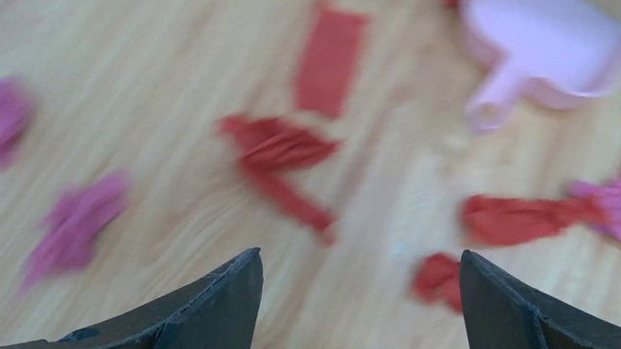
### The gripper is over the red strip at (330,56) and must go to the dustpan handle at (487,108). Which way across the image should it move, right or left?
right

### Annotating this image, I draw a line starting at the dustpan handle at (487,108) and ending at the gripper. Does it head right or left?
left

